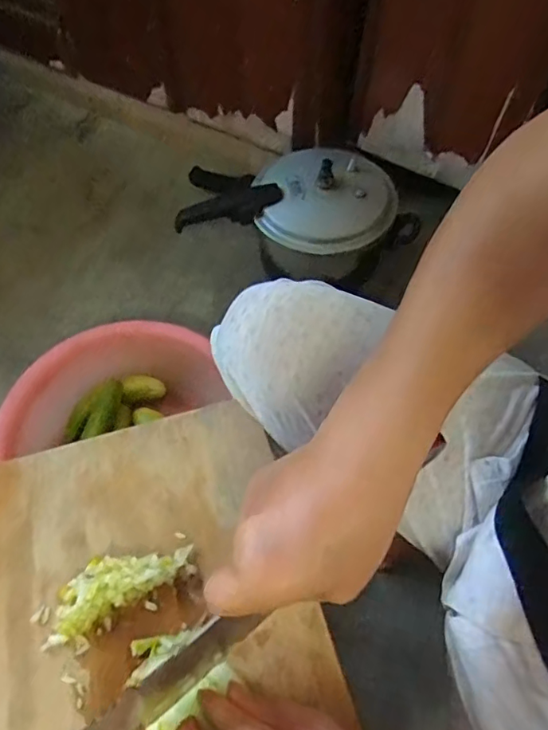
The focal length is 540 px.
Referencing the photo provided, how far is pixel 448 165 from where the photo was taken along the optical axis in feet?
3.145

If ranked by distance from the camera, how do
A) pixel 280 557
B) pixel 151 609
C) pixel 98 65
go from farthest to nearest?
1. pixel 98 65
2. pixel 151 609
3. pixel 280 557

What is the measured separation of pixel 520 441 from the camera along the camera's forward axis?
0.420 metres

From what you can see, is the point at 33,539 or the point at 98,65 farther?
the point at 98,65

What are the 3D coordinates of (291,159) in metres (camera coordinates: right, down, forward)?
(0.031, -0.353, 0.914)

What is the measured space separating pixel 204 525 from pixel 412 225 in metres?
0.701

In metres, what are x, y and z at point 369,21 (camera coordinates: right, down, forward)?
(0.121, -0.436, 0.674)

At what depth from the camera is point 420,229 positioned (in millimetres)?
930

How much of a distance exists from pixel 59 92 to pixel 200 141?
386mm

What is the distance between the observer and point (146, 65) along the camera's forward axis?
1.050 meters

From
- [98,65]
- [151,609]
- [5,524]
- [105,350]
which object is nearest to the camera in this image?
[151,609]

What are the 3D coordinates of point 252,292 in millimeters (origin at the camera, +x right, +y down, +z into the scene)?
(-17, -57, 423)

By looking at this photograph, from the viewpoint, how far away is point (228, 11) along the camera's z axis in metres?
0.828

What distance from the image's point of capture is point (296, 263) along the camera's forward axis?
0.952 meters

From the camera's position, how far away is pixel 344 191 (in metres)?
0.868

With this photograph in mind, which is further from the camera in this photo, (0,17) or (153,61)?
(0,17)

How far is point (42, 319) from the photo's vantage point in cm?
99.9

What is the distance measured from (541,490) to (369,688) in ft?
1.319

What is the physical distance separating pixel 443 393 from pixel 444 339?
0.029m

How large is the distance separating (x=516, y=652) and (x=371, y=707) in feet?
1.236

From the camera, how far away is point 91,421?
0.816 meters

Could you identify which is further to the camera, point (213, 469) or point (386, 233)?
point (386, 233)

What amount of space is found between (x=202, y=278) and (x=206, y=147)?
0.339 m
